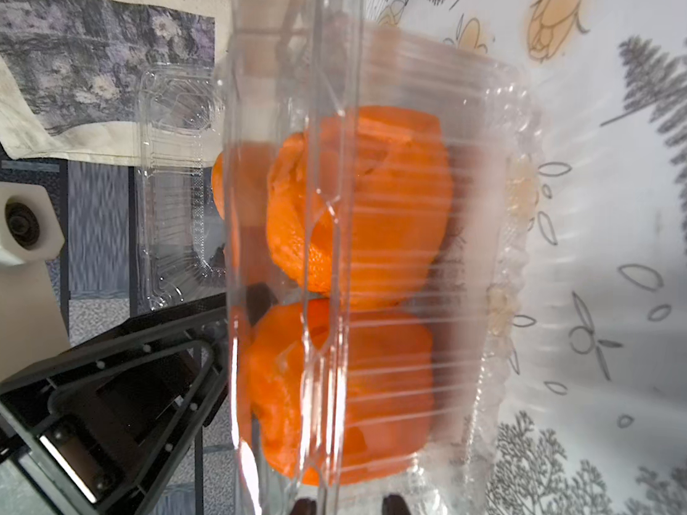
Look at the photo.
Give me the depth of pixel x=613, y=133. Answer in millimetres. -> 99 mm from the camera.
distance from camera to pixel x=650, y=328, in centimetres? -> Roughly 9 cm from the viewpoint.
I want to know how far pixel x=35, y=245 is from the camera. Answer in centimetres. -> Pixel x=35, y=245 sits about 18 cm away.
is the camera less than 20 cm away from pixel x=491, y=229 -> Yes.
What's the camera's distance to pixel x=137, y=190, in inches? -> It's 26 in away.
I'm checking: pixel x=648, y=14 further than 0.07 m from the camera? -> Yes.
